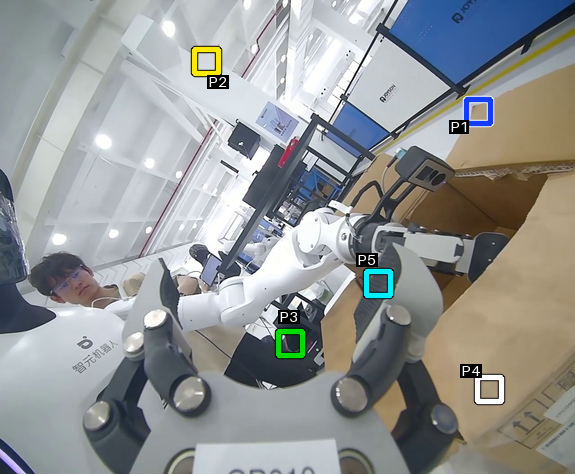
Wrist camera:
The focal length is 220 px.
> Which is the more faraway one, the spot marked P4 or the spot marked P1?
the spot marked P1
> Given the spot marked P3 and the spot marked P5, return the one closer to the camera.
the spot marked P5
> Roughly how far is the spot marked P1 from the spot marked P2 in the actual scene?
4.905 m
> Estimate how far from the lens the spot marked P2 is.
3.756 m
